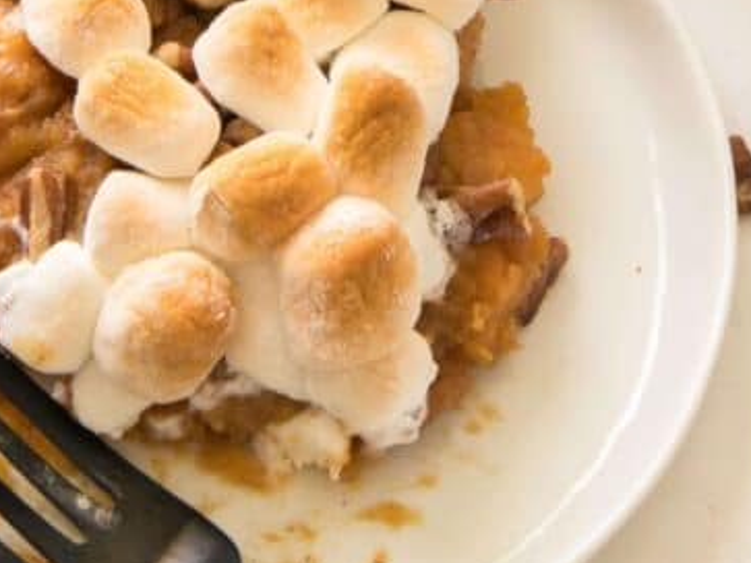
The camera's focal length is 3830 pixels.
sensor-to-slice of sweet potato casserole at (x=212, y=90) distance (m): 0.552
distance between the mini marshmallow at (x=145, y=114) and the slice of sweet potato casserole at (x=212, y=90) (m): 0.013
depth to the white ceramic plate at (x=296, y=532) (m): 0.546
measured depth of the mini marshmallow at (x=145, y=114) (m): 0.544
